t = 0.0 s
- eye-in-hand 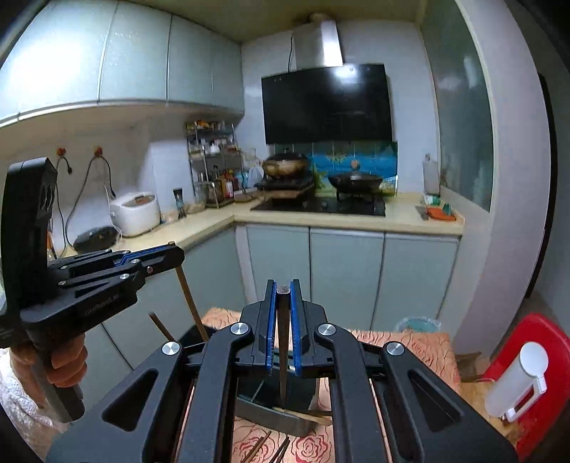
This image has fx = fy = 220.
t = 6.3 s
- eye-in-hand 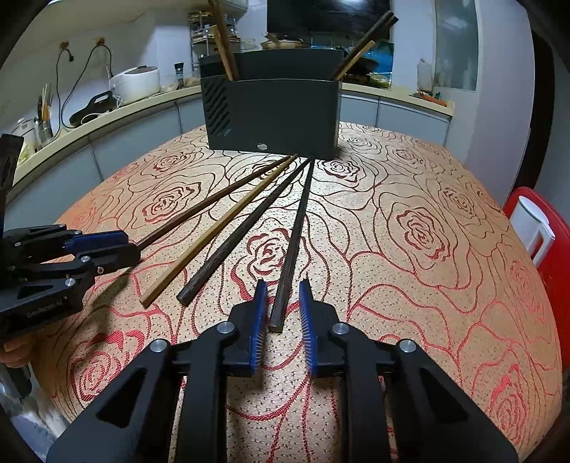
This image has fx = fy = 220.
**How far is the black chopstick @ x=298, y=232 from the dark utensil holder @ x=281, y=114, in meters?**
approx. 0.187 m

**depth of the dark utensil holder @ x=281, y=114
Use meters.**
approx. 0.268 m

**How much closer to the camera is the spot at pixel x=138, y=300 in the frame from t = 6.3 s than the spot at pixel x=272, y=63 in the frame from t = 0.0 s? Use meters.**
1.180 m

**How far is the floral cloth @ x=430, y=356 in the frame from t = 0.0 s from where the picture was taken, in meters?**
approx. 0.347 m

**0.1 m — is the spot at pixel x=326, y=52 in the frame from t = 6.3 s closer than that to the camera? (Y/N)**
N

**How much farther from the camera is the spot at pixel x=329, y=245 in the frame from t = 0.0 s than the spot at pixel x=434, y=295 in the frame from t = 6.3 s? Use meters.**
0.930 m

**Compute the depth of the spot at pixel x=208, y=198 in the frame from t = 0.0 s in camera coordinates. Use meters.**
approx. 1.381 m

